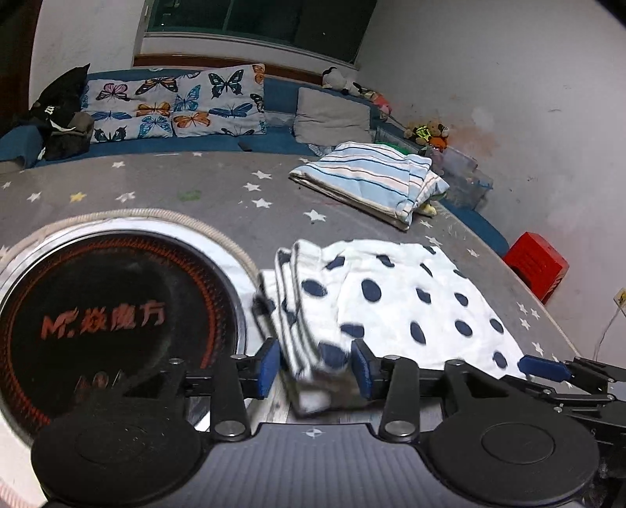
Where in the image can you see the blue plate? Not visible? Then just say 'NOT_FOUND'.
NOT_FOUND
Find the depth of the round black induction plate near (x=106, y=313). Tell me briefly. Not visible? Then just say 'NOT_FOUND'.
0.19 metres or so.
